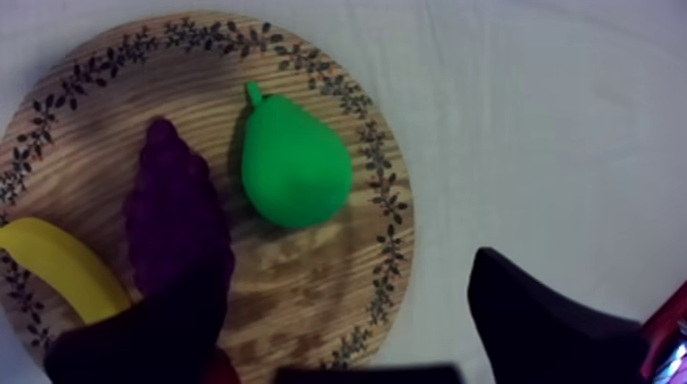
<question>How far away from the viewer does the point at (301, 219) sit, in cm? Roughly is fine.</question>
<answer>~25 centimetres.</answer>
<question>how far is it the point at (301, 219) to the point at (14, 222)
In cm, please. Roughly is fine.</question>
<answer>~20 centimetres.</answer>
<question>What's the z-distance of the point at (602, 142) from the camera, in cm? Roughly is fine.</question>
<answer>~44 centimetres.</answer>
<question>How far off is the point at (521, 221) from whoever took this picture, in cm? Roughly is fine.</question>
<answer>~39 centimetres.</answer>
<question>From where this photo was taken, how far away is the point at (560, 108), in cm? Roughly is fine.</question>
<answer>~41 centimetres.</answer>
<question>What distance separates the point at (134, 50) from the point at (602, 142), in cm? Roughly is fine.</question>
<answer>~54 centimetres.</answer>
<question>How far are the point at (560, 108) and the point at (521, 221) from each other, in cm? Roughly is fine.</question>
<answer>~15 centimetres.</answer>
